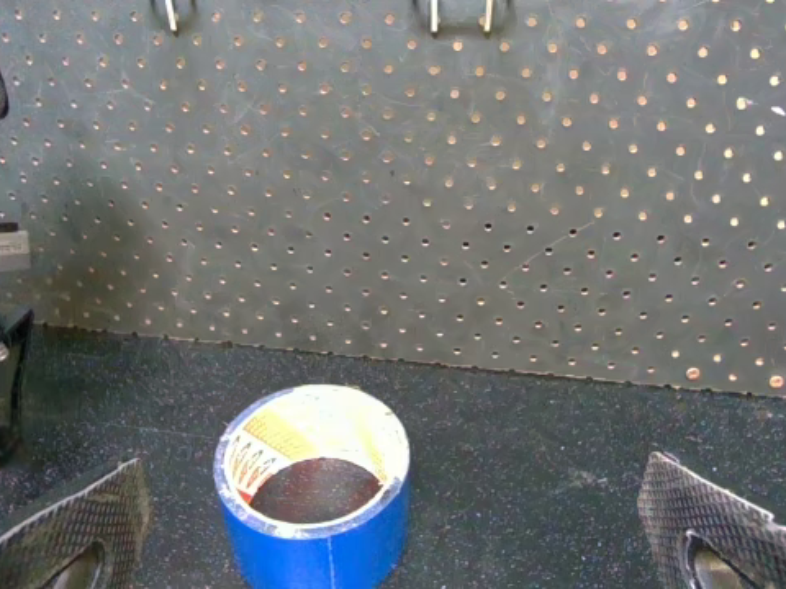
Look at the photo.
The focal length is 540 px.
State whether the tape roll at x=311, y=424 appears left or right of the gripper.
left
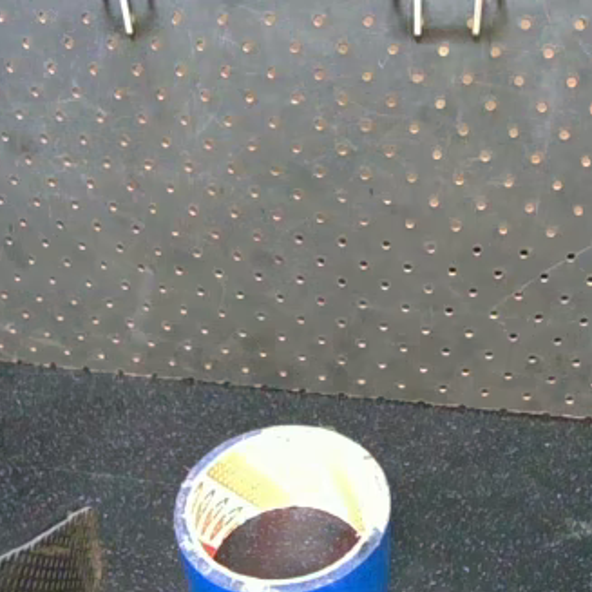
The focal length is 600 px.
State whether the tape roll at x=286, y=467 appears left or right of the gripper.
left
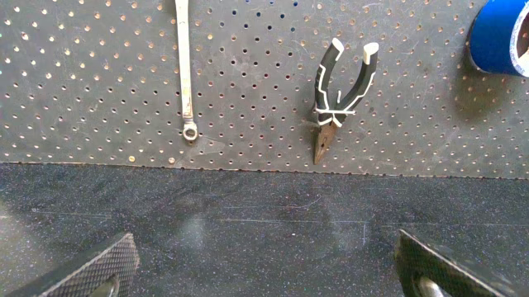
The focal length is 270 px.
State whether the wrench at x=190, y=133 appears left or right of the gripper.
left
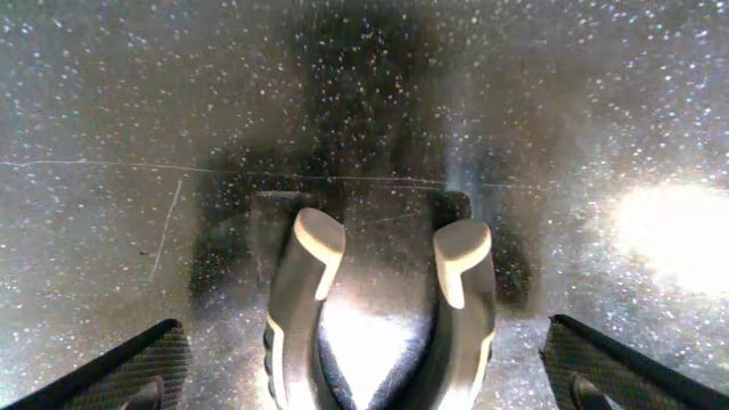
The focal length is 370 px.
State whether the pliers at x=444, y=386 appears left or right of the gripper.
right
